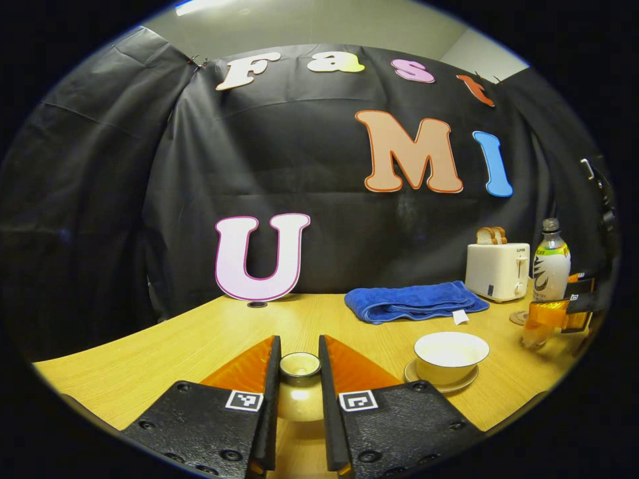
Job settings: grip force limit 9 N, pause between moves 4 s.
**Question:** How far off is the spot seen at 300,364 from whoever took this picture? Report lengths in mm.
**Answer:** 97

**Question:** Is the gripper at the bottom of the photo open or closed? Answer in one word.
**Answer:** Open

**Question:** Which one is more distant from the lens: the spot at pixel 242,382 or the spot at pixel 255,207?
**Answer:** spot at pixel 255,207

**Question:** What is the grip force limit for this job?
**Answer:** The grip force limit is 9 N.

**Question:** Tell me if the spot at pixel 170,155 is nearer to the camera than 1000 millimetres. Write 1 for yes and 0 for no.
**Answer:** 1

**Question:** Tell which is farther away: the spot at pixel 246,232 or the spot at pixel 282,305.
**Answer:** spot at pixel 246,232

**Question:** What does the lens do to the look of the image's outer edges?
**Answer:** The wide-angle lens curves the scene and leaves the corners black.

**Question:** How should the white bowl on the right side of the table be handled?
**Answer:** Grip it gently and keep it level, since it may be breakable.

